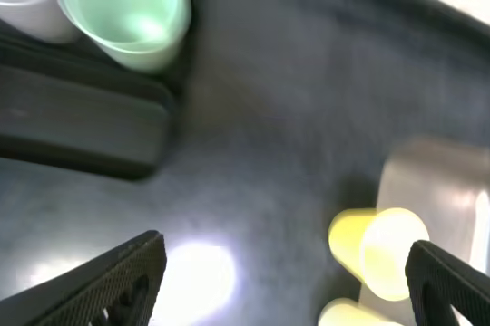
How far ahead along the tool axis is the white cup near <36, 16> from the TCP? Around 5.6 inches forward.
What is the two-direction offset between the gripper axis and the white cup near <36, 16>? I'd say 6.7 inches left and 3.0 inches up.
gripper to the black tray near <79, 118>: go left or go right? For the black tray near <79, 118>, it's left.
How far ahead along the tool axis is the black tray near <79, 118> from the TCP? I'd say 6.7 inches.
